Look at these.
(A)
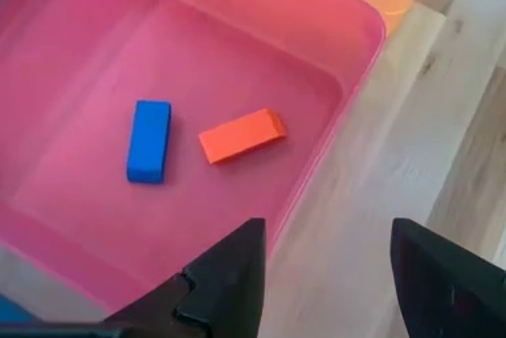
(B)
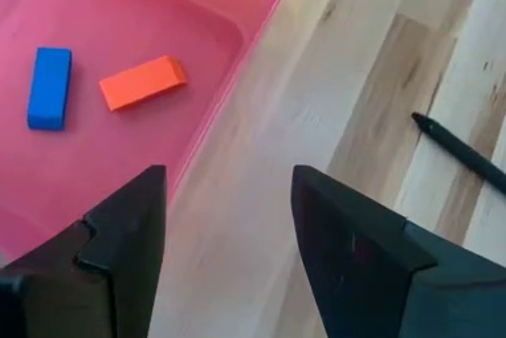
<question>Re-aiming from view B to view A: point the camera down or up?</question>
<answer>up</answer>
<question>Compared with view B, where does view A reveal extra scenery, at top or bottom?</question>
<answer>top</answer>
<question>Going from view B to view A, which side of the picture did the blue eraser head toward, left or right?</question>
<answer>right</answer>
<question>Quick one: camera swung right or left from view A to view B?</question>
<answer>right</answer>
